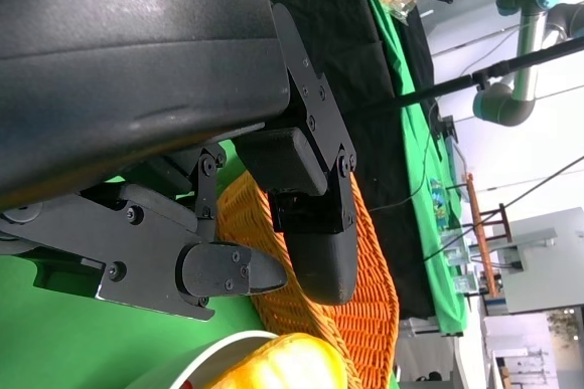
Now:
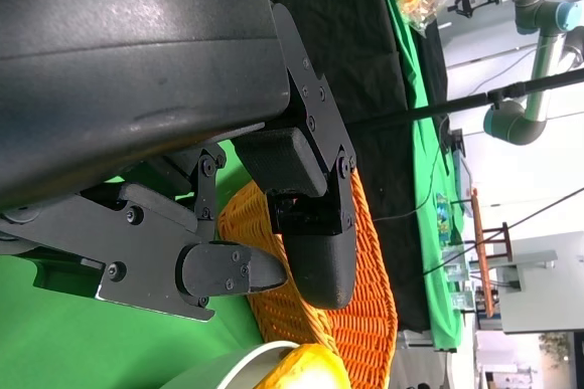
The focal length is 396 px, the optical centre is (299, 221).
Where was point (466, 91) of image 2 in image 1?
[453, 76]
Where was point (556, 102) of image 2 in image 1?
[543, 80]
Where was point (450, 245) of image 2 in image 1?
[448, 230]
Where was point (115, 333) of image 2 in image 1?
[115, 326]
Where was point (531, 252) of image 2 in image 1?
[530, 232]
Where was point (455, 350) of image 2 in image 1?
[462, 333]
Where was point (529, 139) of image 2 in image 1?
[519, 119]
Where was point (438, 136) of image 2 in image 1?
[428, 122]
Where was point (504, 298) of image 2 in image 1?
[508, 279]
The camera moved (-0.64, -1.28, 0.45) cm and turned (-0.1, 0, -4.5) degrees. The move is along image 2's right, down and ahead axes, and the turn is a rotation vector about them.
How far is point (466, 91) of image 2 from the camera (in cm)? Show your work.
Same point in image 1: (453, 76)
Lens distortion: small
Corrected for the turn = (453, 76) rotated by (0.1, 0, 4.5) degrees = (464, 88)
Shift in y = 88 - 91 = -3 px, too small to triangulate
Depth by eye ≈ 171.7 cm
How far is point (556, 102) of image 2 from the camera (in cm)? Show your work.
Same point in image 1: (543, 80)
Lens distortion: small
Corrected for the turn = (543, 80) rotated by (0.1, 0, 4.5) degrees = (553, 99)
Shift in x = 553 - 556 = -3 px, too small to triangulate
Depth by eye ≈ 168.2 cm
